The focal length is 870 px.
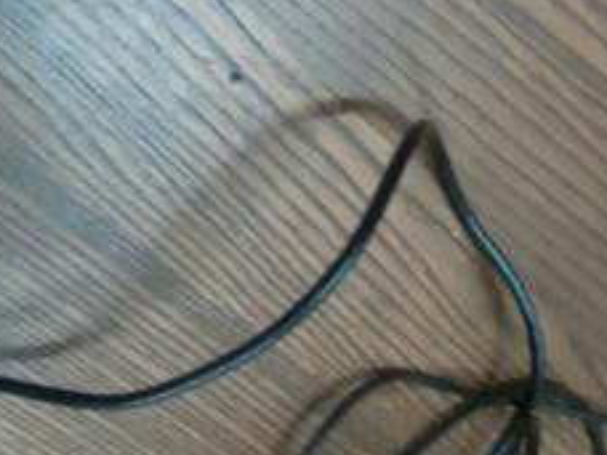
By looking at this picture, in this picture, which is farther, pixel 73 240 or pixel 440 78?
pixel 440 78

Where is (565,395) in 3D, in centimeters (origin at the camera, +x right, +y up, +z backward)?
(10.0, -6.5, -35.5)

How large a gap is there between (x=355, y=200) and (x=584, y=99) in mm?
90

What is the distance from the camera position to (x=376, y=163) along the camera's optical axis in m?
0.285

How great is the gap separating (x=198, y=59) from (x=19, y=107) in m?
0.053

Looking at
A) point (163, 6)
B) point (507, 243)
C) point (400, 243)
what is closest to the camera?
point (163, 6)

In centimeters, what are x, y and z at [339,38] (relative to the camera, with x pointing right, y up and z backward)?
(0.9, 5.6, -26.6)

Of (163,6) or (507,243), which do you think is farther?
(507,243)

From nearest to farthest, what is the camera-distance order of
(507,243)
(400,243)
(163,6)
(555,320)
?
(163,6) < (400,243) < (507,243) < (555,320)

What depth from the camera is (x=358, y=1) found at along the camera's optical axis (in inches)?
10.46

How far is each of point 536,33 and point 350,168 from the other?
7.6 centimetres

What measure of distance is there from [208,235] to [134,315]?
34 millimetres

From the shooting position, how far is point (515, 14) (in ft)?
0.958

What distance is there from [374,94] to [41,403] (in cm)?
14.0

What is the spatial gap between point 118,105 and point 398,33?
3.55 inches

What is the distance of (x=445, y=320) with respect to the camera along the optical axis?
0.317 meters

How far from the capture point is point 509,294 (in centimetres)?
32.7

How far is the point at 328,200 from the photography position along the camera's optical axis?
0.281 m

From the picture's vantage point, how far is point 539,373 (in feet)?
1.120

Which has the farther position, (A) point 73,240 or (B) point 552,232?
(B) point 552,232

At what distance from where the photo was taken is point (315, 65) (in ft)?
0.869

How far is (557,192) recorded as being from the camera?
1.057ft

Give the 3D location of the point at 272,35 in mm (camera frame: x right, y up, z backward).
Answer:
(-10, 56, -256)
